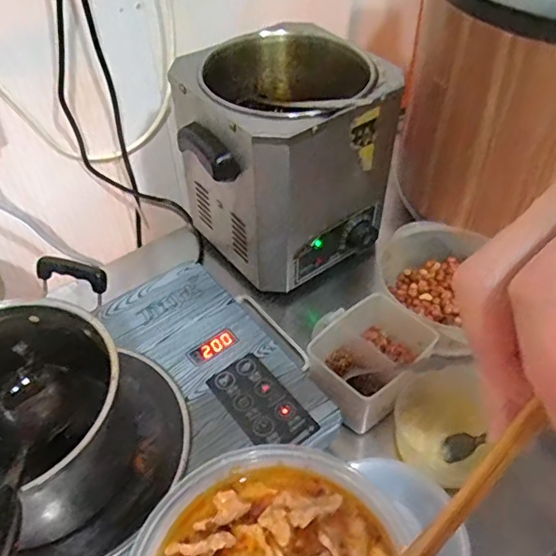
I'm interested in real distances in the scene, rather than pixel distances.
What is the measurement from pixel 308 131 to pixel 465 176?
0.231 metres

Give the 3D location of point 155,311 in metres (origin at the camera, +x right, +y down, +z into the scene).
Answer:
(-0.141, 0.038, 0.635)

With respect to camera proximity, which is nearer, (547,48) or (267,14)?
(547,48)

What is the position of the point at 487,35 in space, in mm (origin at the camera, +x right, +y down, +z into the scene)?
(212, -246, 558)

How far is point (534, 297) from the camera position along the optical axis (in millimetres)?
160

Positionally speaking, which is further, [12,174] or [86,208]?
[86,208]

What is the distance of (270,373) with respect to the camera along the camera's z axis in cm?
56.7

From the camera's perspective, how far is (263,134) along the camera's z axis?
546 mm

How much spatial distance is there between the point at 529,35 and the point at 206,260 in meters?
0.492

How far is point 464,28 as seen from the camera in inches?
23.17

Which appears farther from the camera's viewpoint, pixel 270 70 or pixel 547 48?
pixel 270 70

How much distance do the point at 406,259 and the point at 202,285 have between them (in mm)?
276

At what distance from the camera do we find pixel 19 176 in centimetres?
71.0

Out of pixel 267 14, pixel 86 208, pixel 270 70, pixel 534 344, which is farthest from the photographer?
pixel 267 14

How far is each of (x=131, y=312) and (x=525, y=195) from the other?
494 mm

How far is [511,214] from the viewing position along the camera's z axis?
2.271 feet

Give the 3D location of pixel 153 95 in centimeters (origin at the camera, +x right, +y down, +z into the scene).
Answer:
(-18.0, -26.4, 79.8)

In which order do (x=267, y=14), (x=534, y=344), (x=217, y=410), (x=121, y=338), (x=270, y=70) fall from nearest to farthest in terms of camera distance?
1. (x=534, y=344)
2. (x=217, y=410)
3. (x=121, y=338)
4. (x=270, y=70)
5. (x=267, y=14)

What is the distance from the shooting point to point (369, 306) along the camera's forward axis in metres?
0.632

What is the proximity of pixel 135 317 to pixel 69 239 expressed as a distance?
26.0cm

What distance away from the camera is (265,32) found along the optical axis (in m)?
0.661

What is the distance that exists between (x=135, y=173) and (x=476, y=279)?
0.746 meters

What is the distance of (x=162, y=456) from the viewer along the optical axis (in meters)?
0.509
